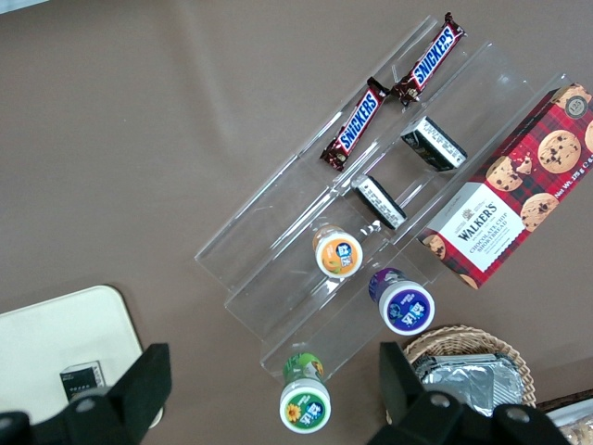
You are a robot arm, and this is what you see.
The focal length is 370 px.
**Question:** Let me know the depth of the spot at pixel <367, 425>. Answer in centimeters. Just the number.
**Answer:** 61.9

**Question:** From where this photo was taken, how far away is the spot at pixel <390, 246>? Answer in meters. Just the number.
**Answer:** 0.553

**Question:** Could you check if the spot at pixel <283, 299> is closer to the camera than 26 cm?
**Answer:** No.

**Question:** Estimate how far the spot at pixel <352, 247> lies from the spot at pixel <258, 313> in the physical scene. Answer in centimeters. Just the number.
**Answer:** 26.5

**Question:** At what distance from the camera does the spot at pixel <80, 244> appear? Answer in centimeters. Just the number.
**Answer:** 57.0

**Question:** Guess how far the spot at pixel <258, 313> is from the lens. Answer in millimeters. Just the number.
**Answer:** 587

